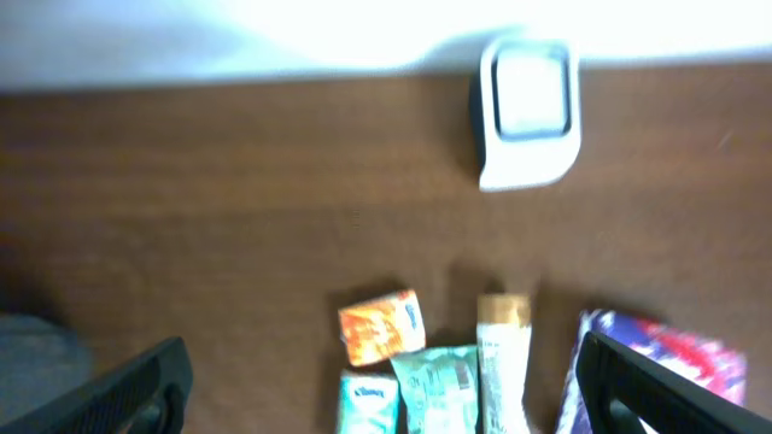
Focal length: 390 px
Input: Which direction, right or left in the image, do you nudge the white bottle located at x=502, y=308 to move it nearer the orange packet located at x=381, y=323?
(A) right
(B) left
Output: (B)
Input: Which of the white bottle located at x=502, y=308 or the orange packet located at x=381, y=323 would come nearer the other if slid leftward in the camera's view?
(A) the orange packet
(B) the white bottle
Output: (B)
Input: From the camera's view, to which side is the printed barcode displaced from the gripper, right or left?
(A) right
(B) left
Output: (A)
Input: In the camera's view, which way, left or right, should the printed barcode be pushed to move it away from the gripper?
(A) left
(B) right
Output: (B)
